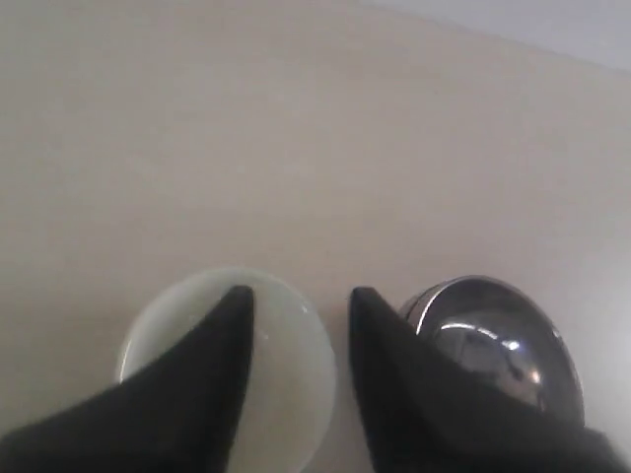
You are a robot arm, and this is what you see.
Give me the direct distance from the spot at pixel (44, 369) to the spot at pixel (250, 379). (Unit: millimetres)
127 millimetres.

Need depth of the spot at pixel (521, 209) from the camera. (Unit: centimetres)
51.9 centimetres.

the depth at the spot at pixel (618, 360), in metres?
0.469 metres.

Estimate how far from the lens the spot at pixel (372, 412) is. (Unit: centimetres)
10.3 centimetres.

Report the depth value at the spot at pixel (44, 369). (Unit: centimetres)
29.8 centimetres.

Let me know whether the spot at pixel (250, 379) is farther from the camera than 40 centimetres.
Nope.

